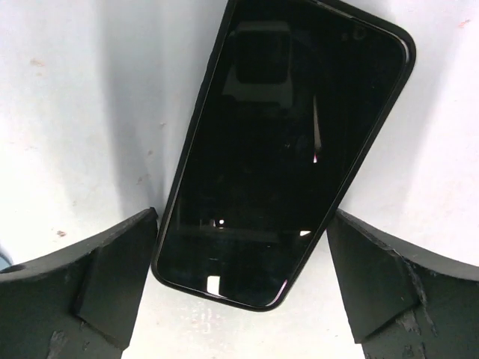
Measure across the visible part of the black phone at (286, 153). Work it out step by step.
Real size ≈ 7.7 cm
Edges: (190, 124), (354, 175)
Size in pixels = sqrt((354 - 190)^2 + (175 - 124)^2) = 172 px
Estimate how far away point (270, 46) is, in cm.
11.4
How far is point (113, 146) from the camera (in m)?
0.14
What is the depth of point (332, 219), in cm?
14.0
